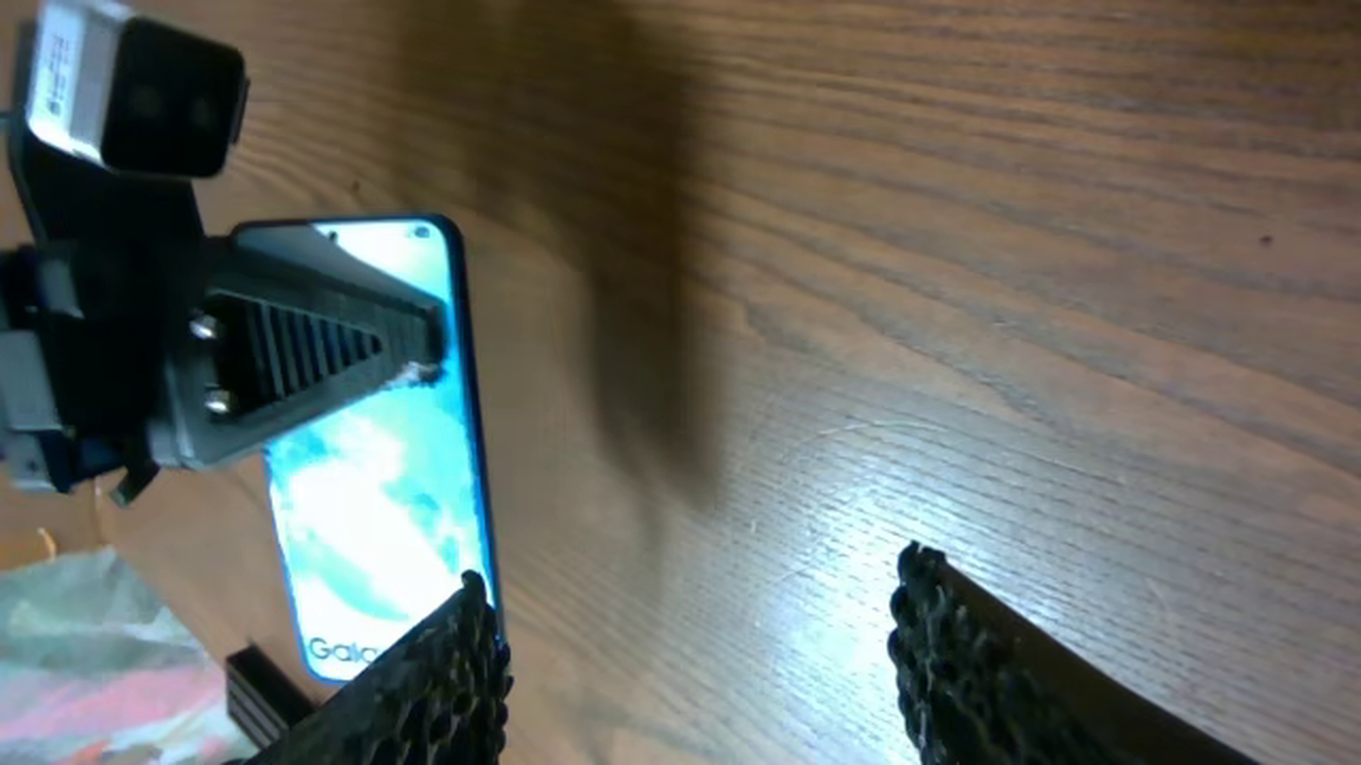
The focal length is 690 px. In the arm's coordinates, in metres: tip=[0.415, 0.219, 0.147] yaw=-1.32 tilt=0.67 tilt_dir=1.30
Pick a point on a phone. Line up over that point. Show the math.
Phone: at (375, 470)
Where the gripper would land: (951, 444)
Error right in the picture ≈ -0.146 m
Error up in the picture ≈ -0.007 m
Picture right, in the arm's axes = (cos(yaw), sin(yaw)) = (cos(-1.32), sin(-1.32)) = (0.248, -0.969)
Picture up, in the arm's axes = (-sin(yaw), cos(yaw)) = (0.969, 0.248)
Move = error right × picture right + error up × picture up = -0.146 × (0.248, -0.969) + (-0.007) × (0.969, 0.248) = (-0.043, 0.140) m
Target = tip + move = (0.415, 0.219) + (-0.043, 0.140) = (0.372, 0.359) m
Length of the move = √((-0.043)² + 0.140²) = 0.146 m
Already lined up (within 0.02 m)? 0.146 ≥ 0.02, so no
